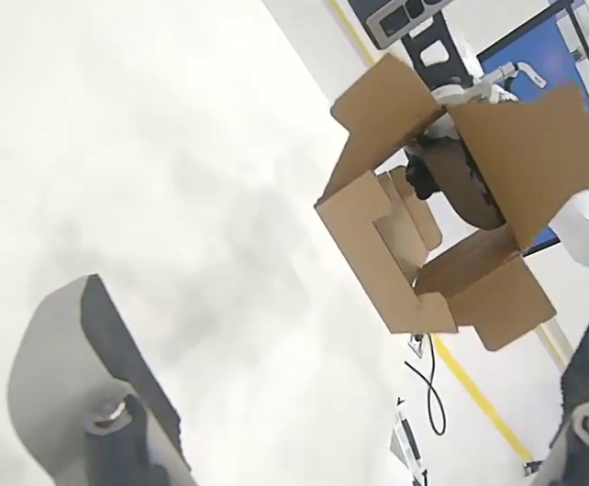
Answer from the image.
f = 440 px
[INFO] pixel (275, 114) distance from viewpoint: 59.1 centimeters.
[INFO] range to pixel (347, 120): 19.4 centimeters.
[INFO] farther from lens, pixel (85, 481) or pixel (458, 345): Pixel (458, 345).
[INFO] pixel (434, 299) depth (from camera): 20.7 centimeters.
[INFO] pixel (201, 378) distance from lens: 34.3 centimeters.
[INFO] pixel (489, 36) range from camera: 271.4 centimeters.
[INFO] distance between pixel (489, 36) and pixel (85, 481): 322.1 centimeters.
